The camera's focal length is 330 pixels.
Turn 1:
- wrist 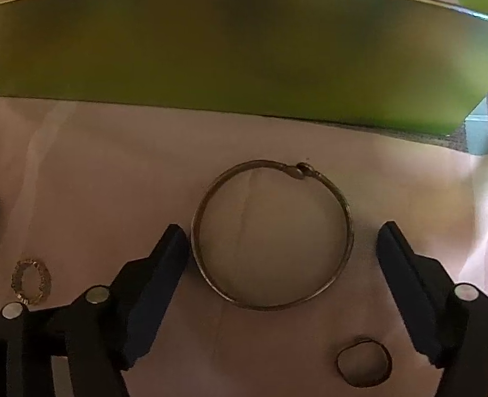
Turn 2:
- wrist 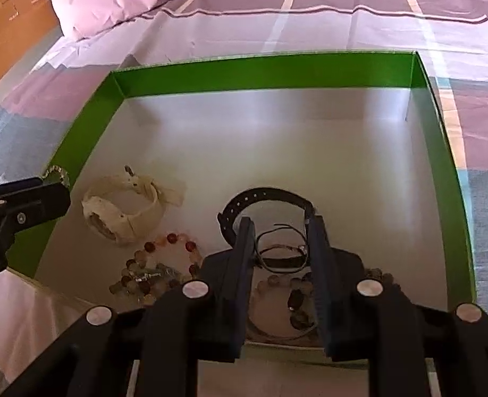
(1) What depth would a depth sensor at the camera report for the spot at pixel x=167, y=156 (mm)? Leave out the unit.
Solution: 296
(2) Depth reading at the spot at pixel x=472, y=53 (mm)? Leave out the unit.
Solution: 287
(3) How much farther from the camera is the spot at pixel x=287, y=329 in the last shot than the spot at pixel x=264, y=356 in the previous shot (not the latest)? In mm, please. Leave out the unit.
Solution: 79
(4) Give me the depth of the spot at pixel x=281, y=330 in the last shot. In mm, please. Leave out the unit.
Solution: 189
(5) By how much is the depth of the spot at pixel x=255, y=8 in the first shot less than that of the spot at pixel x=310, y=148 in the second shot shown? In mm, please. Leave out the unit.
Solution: 183
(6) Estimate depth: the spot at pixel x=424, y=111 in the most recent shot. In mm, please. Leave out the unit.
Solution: 190
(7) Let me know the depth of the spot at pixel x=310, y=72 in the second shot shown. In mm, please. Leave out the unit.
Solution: 235
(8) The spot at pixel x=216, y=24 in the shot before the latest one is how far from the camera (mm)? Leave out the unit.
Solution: 87
